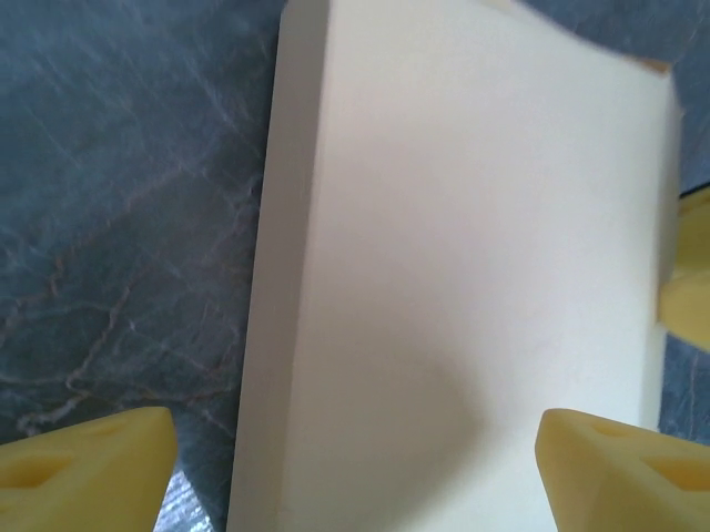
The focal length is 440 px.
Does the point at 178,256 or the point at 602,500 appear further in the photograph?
the point at 178,256

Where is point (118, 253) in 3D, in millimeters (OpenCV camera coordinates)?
(-56, -3, 105)

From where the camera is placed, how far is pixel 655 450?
71mm

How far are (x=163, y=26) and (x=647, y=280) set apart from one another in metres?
0.154

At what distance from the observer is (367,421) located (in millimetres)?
90

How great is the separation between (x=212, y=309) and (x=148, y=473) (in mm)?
44

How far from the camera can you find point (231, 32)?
11.6 centimetres

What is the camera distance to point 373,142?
90 millimetres

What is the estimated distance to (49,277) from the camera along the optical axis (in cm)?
9.8

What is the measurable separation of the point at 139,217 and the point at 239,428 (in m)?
0.060

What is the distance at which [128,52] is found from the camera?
104 mm

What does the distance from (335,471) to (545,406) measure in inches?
2.43

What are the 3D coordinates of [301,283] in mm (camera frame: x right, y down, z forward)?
(-9, 3, 85)

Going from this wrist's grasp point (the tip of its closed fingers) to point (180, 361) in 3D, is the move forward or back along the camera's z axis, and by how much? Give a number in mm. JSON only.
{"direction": "forward", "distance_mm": 19}

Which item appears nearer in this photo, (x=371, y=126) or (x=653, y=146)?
(x=371, y=126)

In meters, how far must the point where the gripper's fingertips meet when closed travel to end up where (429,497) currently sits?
0.024

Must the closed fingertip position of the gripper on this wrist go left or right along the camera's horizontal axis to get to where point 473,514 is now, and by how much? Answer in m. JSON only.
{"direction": "right", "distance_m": 0.028}

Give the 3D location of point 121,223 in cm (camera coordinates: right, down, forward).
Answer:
(-5.5, -1.1, 10.5)

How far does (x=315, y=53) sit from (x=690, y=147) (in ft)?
0.866

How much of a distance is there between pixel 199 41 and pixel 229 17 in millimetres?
11

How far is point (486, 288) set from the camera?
0.106 metres

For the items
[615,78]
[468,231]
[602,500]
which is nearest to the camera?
[602,500]

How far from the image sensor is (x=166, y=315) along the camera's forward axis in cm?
11.1

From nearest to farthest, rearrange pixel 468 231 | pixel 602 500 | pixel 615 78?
pixel 602 500
pixel 468 231
pixel 615 78

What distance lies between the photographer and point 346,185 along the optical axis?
0.088 meters

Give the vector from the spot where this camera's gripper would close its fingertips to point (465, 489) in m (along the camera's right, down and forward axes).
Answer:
(0.026, 0.018, 0.008)
